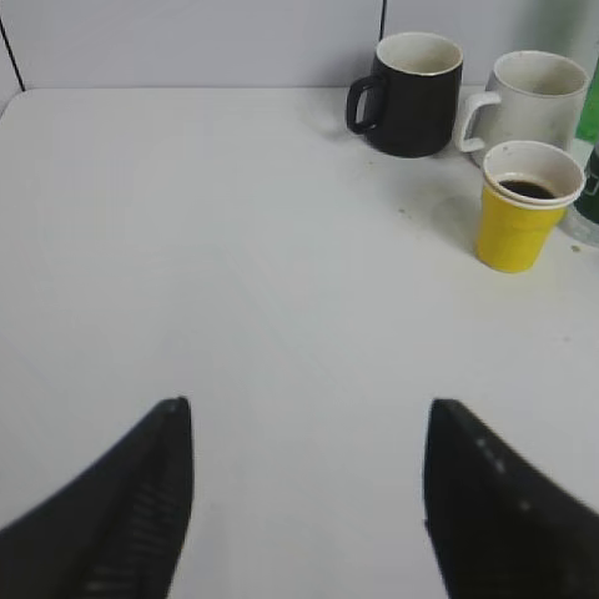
Query: Tell me the actual length of the cup at 525,205. Use centimeters. Return JSON.
Result: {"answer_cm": 10.0}
